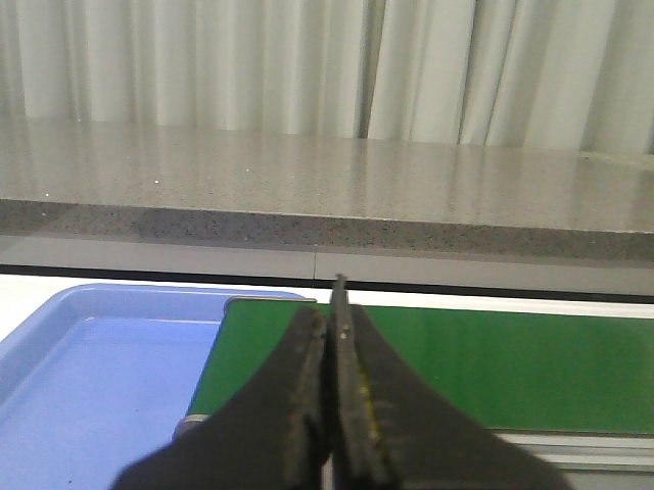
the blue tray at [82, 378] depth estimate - 42.9 cm
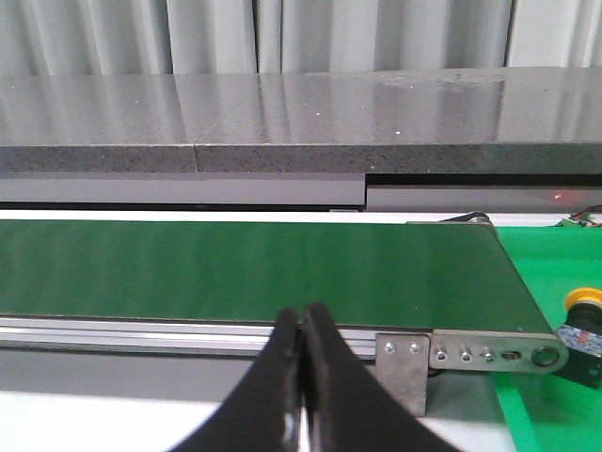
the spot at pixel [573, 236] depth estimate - 47.4 cm
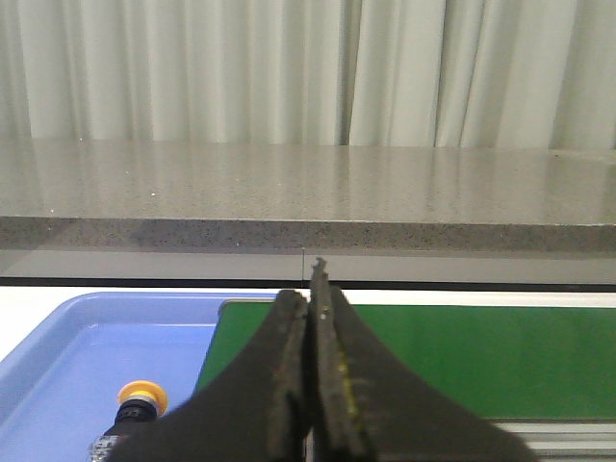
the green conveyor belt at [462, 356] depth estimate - 37.0 cm
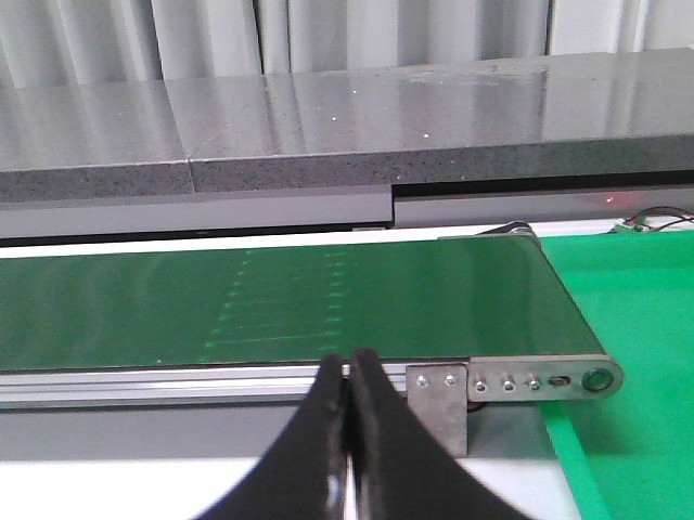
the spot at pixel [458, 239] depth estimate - 41.9 cm
